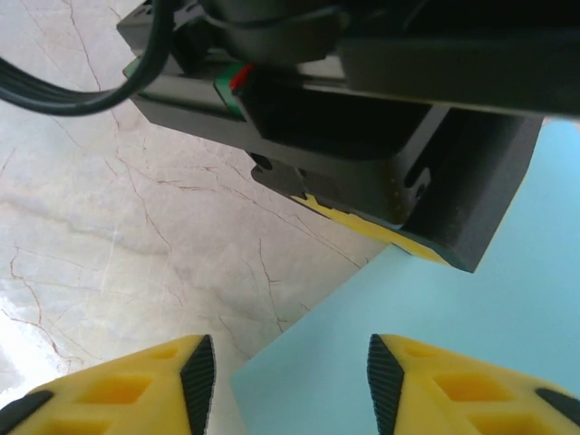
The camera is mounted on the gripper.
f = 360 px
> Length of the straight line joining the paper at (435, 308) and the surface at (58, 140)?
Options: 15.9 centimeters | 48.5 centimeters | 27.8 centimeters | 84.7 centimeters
15.9 centimeters
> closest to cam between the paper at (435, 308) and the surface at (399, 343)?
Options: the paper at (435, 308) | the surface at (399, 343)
the surface at (399, 343)
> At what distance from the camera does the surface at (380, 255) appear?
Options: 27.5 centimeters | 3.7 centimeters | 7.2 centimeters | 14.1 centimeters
14.1 centimeters
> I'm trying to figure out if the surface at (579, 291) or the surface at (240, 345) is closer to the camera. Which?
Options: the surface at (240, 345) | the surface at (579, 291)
the surface at (240, 345)
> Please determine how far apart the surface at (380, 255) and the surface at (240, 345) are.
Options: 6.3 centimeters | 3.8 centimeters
6.3 centimeters
